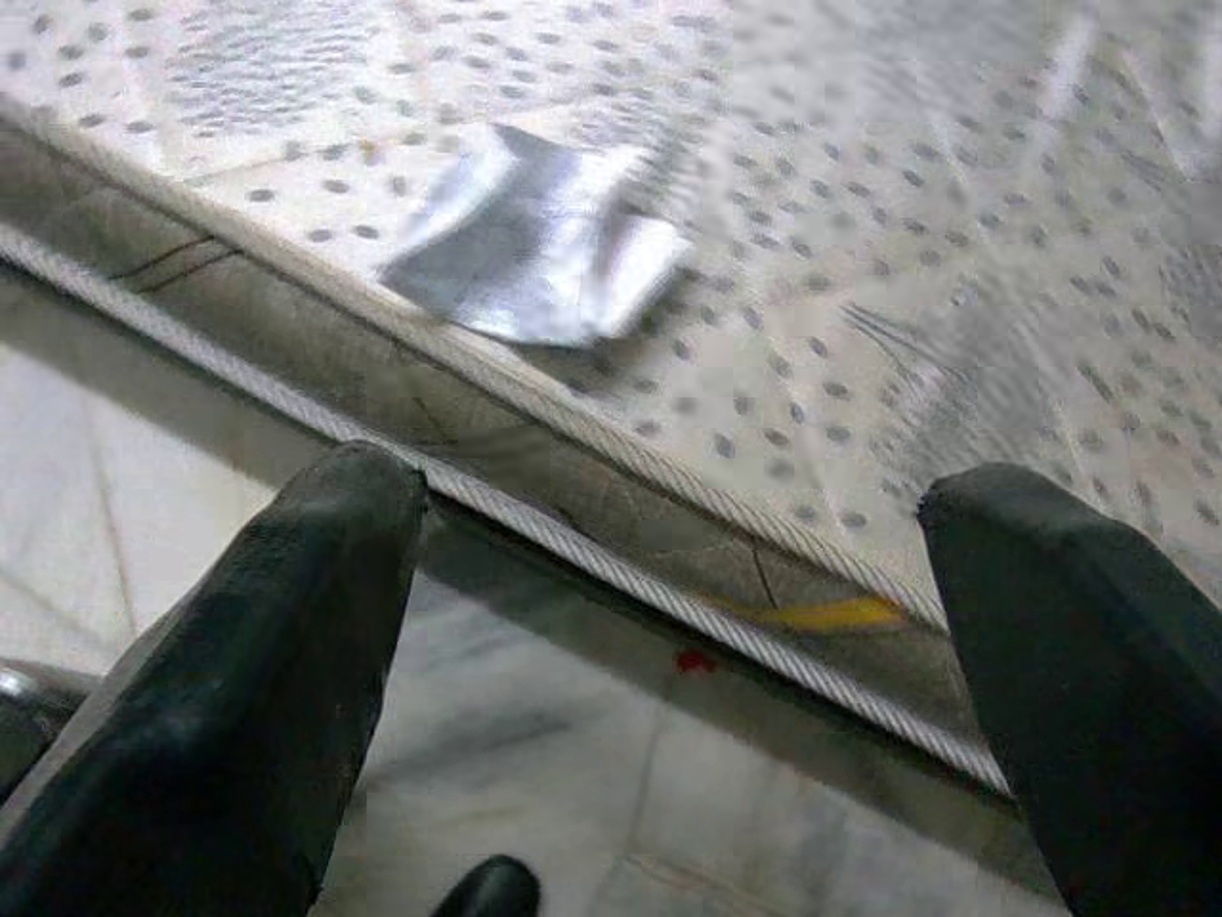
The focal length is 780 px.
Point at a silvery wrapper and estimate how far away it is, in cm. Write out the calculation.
Location: (529, 234)
Endpoints: (443, 178), (653, 296)
Span in pixels = √((653 - 443)² + (296 - 178)²) = 241 px
Physical span ≈ 9.7 cm
Distance from the camera = focal length × physical span / span in pixels = 780 × 9.7 / 241 = 31.4 cm
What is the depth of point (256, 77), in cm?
31.4
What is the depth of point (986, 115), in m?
0.337
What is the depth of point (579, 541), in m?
0.340
